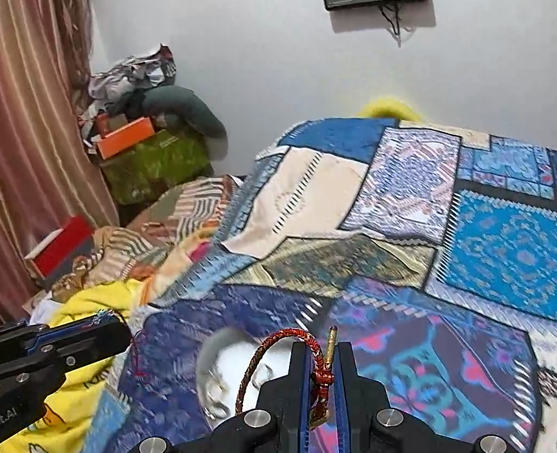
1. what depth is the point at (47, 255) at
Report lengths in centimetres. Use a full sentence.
Along the camera's viewing axis, the point at (47, 255) is 103.4 cm out.
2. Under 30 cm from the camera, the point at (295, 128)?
nope
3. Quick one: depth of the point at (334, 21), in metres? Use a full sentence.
The estimated depth of the point at (334, 21) from the camera is 1.192 m.
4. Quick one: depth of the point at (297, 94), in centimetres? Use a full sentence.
The distance from the camera to the point at (297, 94) is 146.4 cm.
